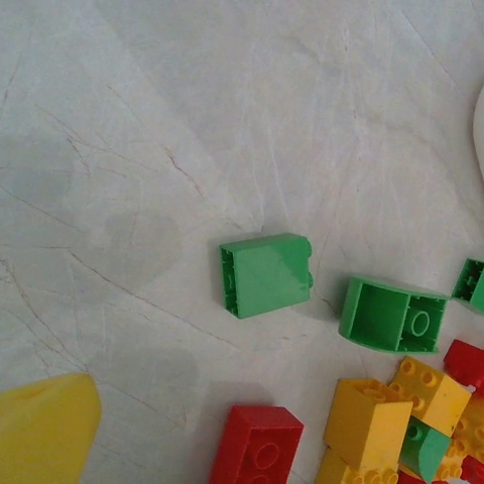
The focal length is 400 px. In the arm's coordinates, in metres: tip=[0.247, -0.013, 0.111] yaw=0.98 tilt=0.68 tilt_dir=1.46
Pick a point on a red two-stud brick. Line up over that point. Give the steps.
Red two-stud brick: pixel (261, 436)
Spot straight below the gripper: (166, 298)
Offset right in the image ≈ 0.036 m
Offset up in the image ≈ -0.071 m
Image right, in the arm's axes = (cos(yaw), sin(yaw)) = (cos(0.98), sin(0.98)) = (0.557, 0.830)
Image up, in the arm's axes = (-sin(yaw), cos(yaw)) = (-0.830, 0.557)
Move = offset right × image right + offset up × image up = 0.036 × (0.557, 0.830) + (-0.071) × (-0.830, 0.557) = (0.079, -0.010) m
Goal = tip + move = (0.247, -0.013) + (0.079, -0.010) = (0.326, -0.023) m
Length of the move = √(0.079² + (-0.010)²) = 0.080 m
Already lined up (within 0.02 m)? 0.080 ≥ 0.02, so no
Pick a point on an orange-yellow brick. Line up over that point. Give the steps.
Orange-yellow brick: pixel (438, 397)
Spot straight below the gripper: (166, 298)
Offset right in the image ≈ 0.148 m
Offset up in the image ≈ -0.082 m
Image right, in the arm's axes = (cos(yaw), sin(yaw)) = (cos(0.98), sin(0.98)) = (0.557, 0.830)
Image up, in the arm's axes = (-sin(yaw), cos(yaw)) = (-0.830, 0.557)
Move = offset right × image right + offset up × image up = 0.148 × (0.557, 0.830) + (-0.082) × (-0.830, 0.557) = (0.150, 0.077) m
Goal = tip + move = (0.247, -0.013) + (0.150, 0.077) = (0.397, 0.064) m
Length of the move = √(0.150² + 0.077²) = 0.169 m
Already lined up (within 0.02 m)? 0.169 ≥ 0.02, so no
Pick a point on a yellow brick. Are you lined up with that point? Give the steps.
Yellow brick: pixel (369, 417)
Spot straight below the gripper: (166, 298)
Offset right in the image ≈ 0.093 m
Offset up in the image ≈ -0.076 m
Image right, in the arm's axes = (cos(yaw), sin(yaw)) = (cos(0.98), sin(0.98)) = (0.557, 0.830)
Image up, in the arm's axes = (-sin(yaw), cos(yaw)) = (-0.830, 0.557)
Move = offset right × image right + offset up × image up = 0.093 × (0.557, 0.830) + (-0.076) × (-0.830, 0.557) = (0.115, 0.035) m
Goal = tip + move = (0.247, -0.013) + (0.115, 0.035) = (0.362, 0.022) m
Length of the move = √(0.115² + 0.035²) = 0.120 m
Lined up (within 0.02 m)? 0.120 ≥ 0.02, so no
